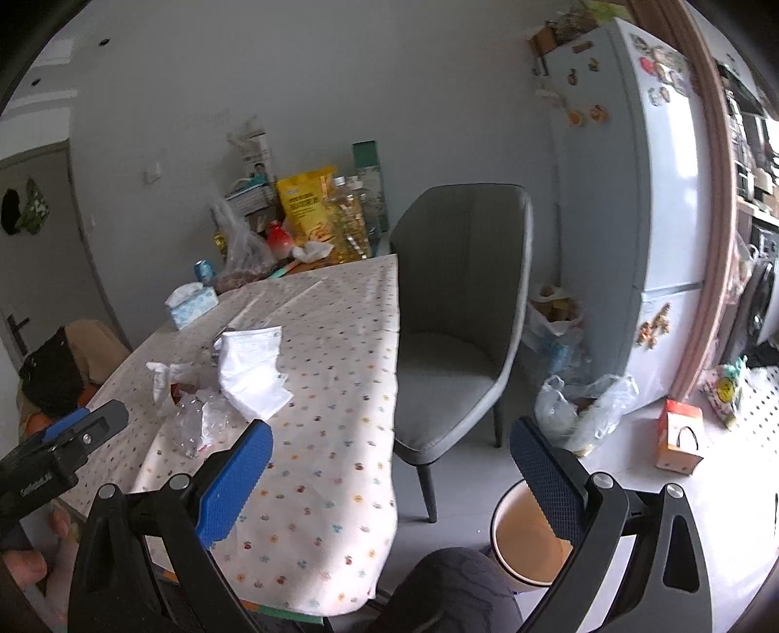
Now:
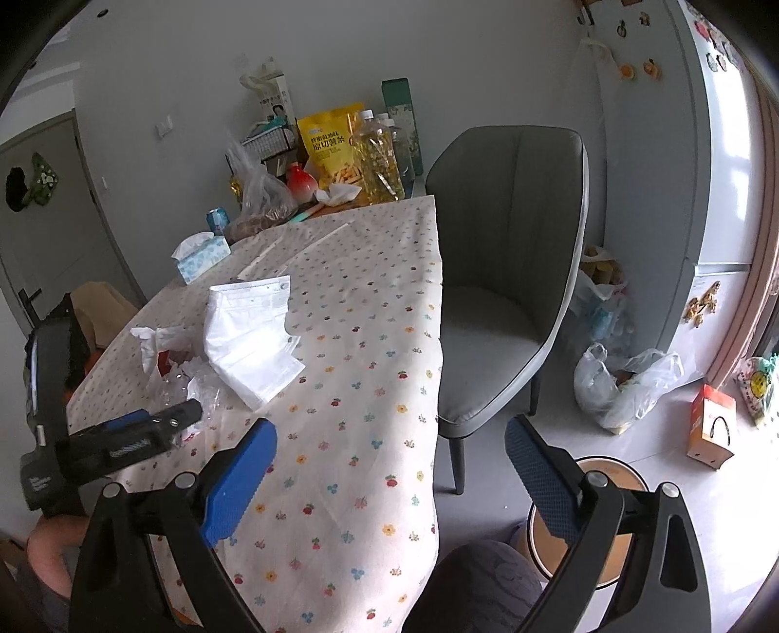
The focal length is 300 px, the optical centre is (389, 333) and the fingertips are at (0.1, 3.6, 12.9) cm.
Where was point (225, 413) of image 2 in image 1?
[231, 430]
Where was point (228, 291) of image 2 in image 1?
[236, 337]
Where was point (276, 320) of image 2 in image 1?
[270, 360]
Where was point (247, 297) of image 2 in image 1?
[249, 341]
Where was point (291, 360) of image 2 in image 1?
[282, 391]
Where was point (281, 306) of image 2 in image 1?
[274, 349]
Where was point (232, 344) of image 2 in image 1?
[239, 376]
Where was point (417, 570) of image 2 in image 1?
[381, 532]
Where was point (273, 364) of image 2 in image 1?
[269, 393]
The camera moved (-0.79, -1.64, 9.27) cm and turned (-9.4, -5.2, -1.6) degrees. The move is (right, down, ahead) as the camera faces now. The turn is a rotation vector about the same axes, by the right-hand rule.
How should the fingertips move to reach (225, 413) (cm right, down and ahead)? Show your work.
Match in image 1: (231, 430)
Lens distortion: too large to triangulate
Depth by eye ≈ 24.2 cm
Right of the camera ≈ -15.3 cm
Down from the camera ≈ 7.4 cm
Offset = (right, down, depth) − fingertips = (-15.3, 7.4, 24.2) − (0.1, 3.6, 12.9) = (-15.4, 3.8, 11.3) cm
Between the fingers? no
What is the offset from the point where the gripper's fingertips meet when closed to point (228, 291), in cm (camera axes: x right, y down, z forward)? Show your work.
Match in image 1: (236, 337)
Lens distortion: large, but it mostly cancels out here
Corrected for the turn = (236, 337) rotated by (9.4, 5.2, 1.6) degrees = (268, 284)
Disparity in x = 268 − 228 = 40 px
Pixels from centre = 268 − 389 = -121 px
Depth = (focal length × move right − pixels from centre × move ahead) ÷ disparity = (300 × (-0.79) − (-121) × 9.27) ÷ 40 = (-237 − (-1121.67)) ÷ 40 = 884.67 ÷ 40 = 22.1 cm
Right of the camera ≈ -13.4 cm
Down from the camera ≈ -3.5 cm
Offset = (right, down, depth) − fingertips = (-13.4, -3.5, 22.1) − (0.1, 3.6, 12.9) = (-13.5, -7.1, 9.2) cm
Between the fingers? no
